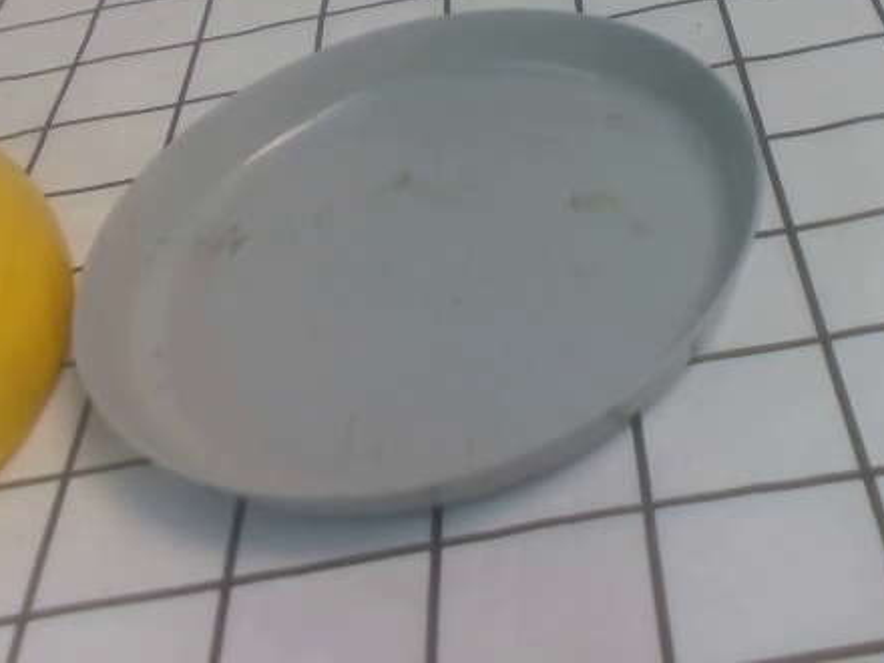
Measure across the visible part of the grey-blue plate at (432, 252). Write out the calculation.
True span ≈ 18.6 cm
Opposite edges: (80, 379), (759, 153)
Span in pixels = √((759 - 80)² + (379 - 153)²) = 716 px
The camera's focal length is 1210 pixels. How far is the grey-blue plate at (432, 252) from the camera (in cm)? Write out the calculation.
Depth = focal length · true span / span in pixels = 1210 · 18.6 / 716 = 31.4 cm
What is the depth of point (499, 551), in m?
0.271
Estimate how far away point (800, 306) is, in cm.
30.8
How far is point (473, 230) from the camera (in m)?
0.349
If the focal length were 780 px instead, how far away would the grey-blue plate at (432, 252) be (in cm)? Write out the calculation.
Depth = focal length · true span / span in pixels = 780 · 18.6 / 716 = 20.3 cm
